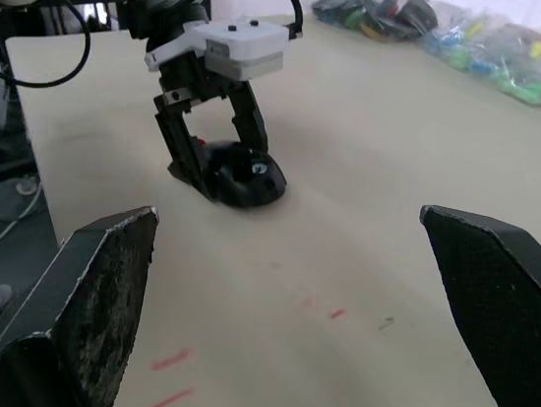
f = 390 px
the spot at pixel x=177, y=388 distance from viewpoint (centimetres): 18.9
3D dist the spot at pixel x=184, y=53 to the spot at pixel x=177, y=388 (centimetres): 20.8
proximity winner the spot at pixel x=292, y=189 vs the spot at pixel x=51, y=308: spot at pixel x=51, y=308
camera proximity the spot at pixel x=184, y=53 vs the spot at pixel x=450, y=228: spot at pixel x=450, y=228
